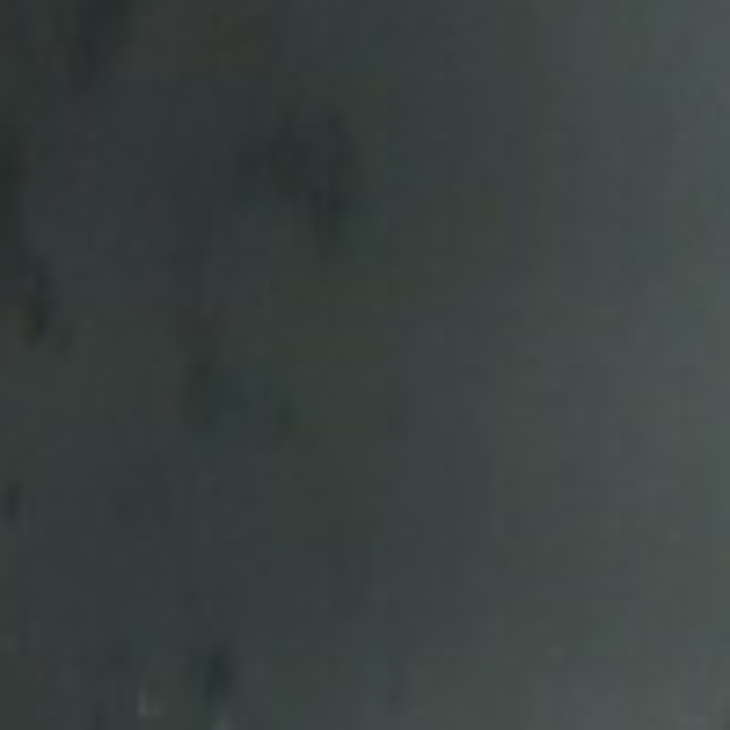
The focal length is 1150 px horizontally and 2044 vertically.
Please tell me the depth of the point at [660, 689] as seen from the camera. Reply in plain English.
The depth of the point at [660, 689] is 24.2 cm.
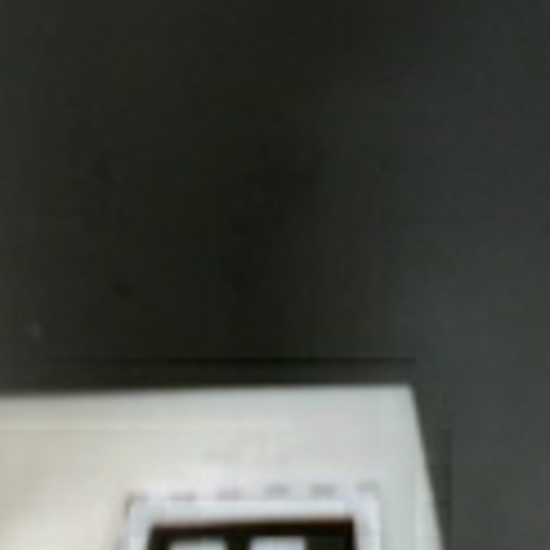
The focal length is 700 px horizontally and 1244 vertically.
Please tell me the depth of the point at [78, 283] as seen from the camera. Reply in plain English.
The depth of the point at [78, 283] is 13.2 cm.
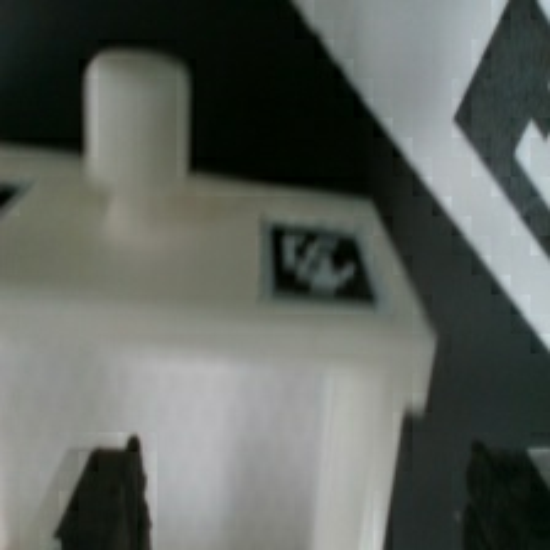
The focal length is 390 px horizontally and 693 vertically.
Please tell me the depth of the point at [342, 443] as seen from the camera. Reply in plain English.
The depth of the point at [342, 443] is 9.8 cm.
